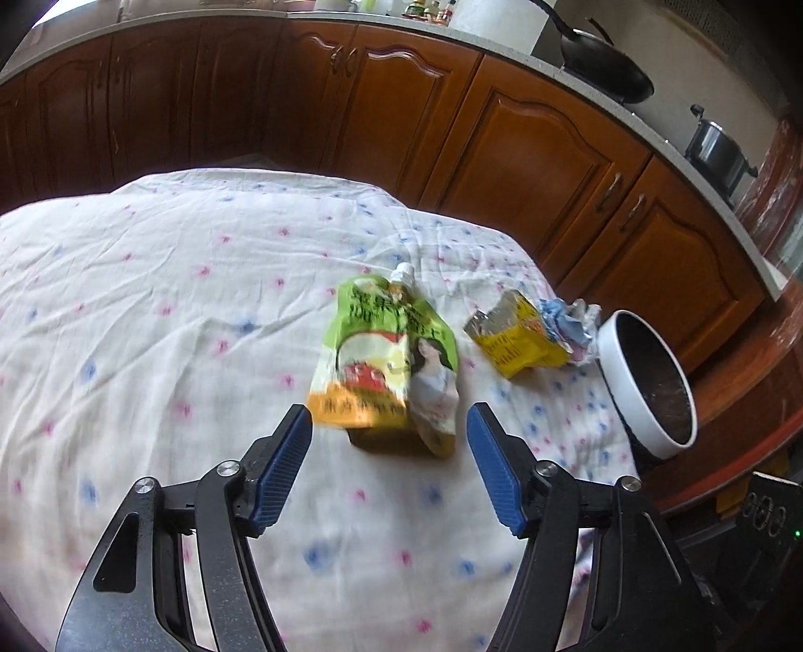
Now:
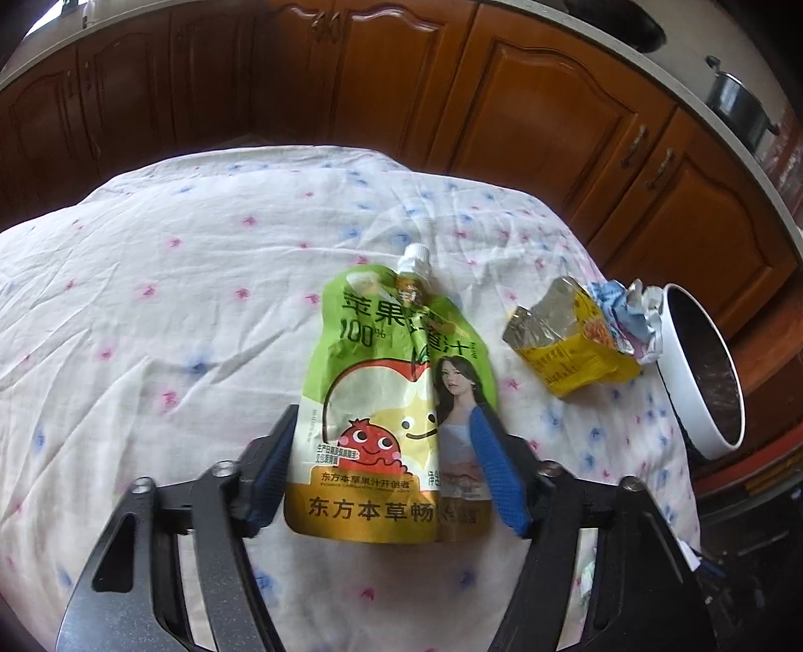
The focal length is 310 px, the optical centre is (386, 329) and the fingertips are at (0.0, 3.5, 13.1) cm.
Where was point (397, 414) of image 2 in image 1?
[384, 360]
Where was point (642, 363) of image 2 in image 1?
[582, 364]
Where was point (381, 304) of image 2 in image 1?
[377, 298]
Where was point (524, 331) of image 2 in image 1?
[481, 328]
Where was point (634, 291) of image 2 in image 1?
[576, 308]
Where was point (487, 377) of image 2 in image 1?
[451, 354]
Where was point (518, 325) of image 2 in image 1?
[477, 323]
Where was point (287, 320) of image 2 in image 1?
[313, 303]
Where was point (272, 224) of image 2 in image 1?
[301, 237]
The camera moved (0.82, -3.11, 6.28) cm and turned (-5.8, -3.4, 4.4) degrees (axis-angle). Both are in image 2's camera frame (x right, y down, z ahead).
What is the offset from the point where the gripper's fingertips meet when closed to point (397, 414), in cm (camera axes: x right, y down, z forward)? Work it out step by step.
Same point in image 1: (384, 360)
Lens distortion: small
Without the rotation = (384, 360) rotated by (5.8, 3.4, -4.4) degrees = (404, 328)
Disparity in y = 328 − 414 = -86 px
Pixels from centre = 328 − 329 = -1 px
Depth = (focal length × move down − pixels from centre × move ahead) ÷ disparity = (310 × (-3.11) − (-1) × 6.28) ÷ (-86) = (-964.1 − (-6.28)) ÷ (-86) = -957.82 ÷ (-86) = 11.1 cm
Right of the camera = (x − centre x) × depth ÷ focal length = (397 − 386) × 11.1 ÷ 310 = 0.4 cm
Down from the camera = (y − centre y) × depth ÷ focal length = (414 − 329) × 11.1 ÷ 310 = 3.0 cm
Offset = (right, down, depth) − fingertips = (0.4, 3.0, 11.1) − (0.0, 3.5, 13.1) = (0.4, -0.5, -2.0) cm
Between the fingers? yes
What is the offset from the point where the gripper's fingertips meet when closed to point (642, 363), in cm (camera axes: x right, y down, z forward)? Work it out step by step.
Same point in image 1: (582, 364)
Lens distortion: too large to triangulate
Estimated depth ≈ 16.3 cm
Right of the camera ≈ 18.2 cm
Down from the camera ≈ 2.4 cm
Offset = (right, down, depth) − fingertips = (18.2, 2.4, 16.3) − (0.0, 3.5, 13.1) = (18.2, -1.1, 3.2) cm
Between the fingers? no
